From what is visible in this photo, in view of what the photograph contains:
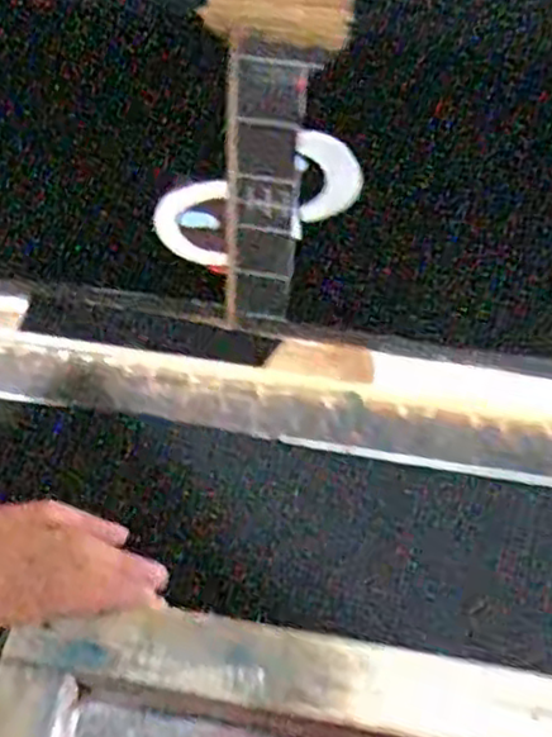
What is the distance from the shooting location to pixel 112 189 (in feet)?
4.701

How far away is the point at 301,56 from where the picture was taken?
1131mm

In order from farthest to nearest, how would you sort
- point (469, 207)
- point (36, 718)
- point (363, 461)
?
point (469, 207) → point (363, 461) → point (36, 718)

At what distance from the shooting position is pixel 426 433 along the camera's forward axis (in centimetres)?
52.8

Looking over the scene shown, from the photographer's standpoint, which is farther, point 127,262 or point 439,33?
point 127,262

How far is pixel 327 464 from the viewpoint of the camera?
0.527 m

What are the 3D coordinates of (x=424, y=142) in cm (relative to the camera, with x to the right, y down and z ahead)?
(21.7, -33.2, 120.6)

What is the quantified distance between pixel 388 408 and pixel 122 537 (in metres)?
0.184

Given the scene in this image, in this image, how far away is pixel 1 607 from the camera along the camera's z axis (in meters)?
0.425

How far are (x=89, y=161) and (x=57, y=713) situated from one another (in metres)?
1.168

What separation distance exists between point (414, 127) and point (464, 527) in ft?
2.640

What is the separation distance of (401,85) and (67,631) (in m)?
0.930

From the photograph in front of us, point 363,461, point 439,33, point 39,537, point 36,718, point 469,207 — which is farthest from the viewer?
point 469,207

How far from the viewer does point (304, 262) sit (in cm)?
138.8

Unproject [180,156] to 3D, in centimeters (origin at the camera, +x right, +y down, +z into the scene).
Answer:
(-15.8, -35.1, 134.1)

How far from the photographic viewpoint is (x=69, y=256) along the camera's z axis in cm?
152.0

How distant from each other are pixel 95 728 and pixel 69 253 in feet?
3.908

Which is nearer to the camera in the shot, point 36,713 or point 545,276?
point 36,713

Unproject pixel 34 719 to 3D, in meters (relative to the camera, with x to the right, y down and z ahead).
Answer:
(-0.111, 0.159, 0.398)

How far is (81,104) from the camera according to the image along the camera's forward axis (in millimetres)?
1382

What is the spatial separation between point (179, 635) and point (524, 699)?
0.163m

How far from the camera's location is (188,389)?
1.794ft
